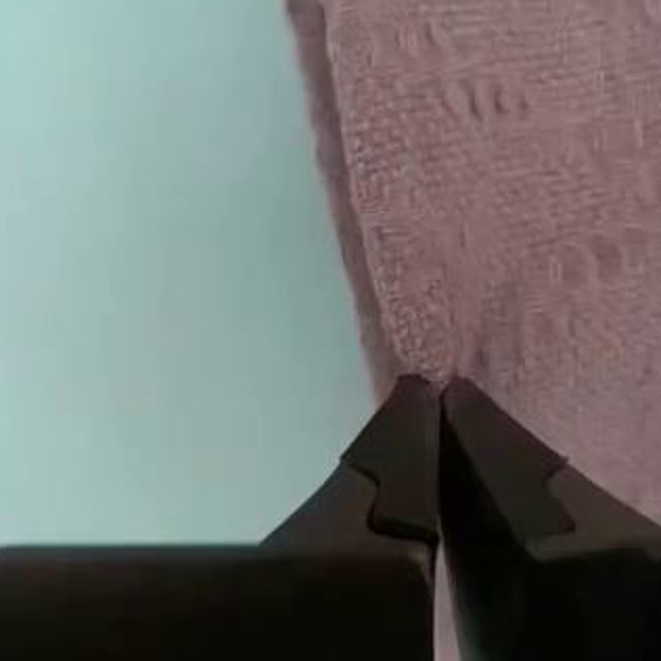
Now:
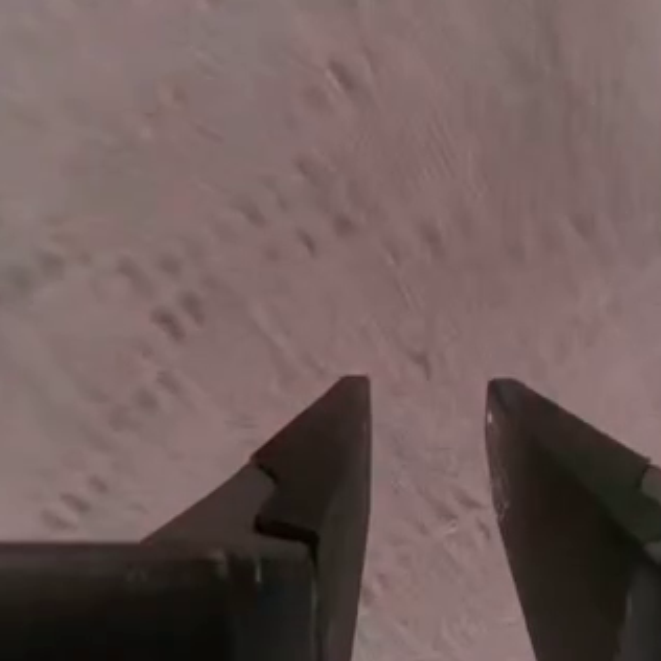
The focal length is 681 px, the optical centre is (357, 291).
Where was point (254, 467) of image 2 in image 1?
on the gripper
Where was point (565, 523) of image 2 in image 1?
on the gripper
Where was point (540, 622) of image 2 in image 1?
on the gripper
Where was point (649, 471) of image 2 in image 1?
on the gripper
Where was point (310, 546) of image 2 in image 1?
on the gripper
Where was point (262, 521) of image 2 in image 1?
on the gripper
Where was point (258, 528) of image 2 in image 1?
on the gripper
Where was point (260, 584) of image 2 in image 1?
on the gripper
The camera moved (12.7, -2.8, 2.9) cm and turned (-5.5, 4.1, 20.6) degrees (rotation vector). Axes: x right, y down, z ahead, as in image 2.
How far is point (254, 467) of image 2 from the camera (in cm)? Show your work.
In image 1: it moves with the camera, so can't triangulate
Estimated depth ~ 7.3 cm
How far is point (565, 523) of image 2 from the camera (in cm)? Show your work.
In image 1: it moves with the camera, so can't triangulate
Estimated depth ~ 7.4 cm
